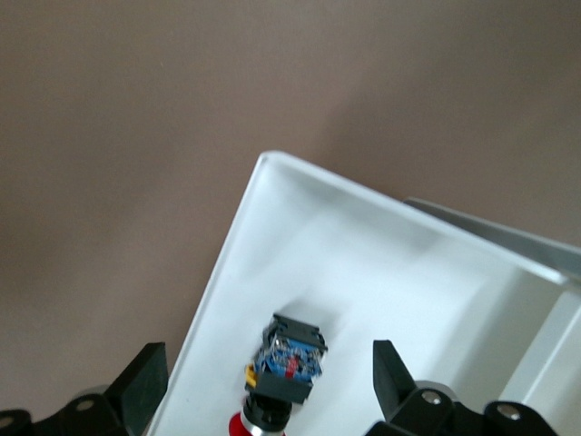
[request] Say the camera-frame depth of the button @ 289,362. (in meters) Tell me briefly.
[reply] 0.197 m or so.
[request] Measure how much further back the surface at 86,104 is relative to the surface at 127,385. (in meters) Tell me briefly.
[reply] About 0.206 m.
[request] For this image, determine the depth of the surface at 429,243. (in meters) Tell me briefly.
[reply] Approximately 0.227 m.
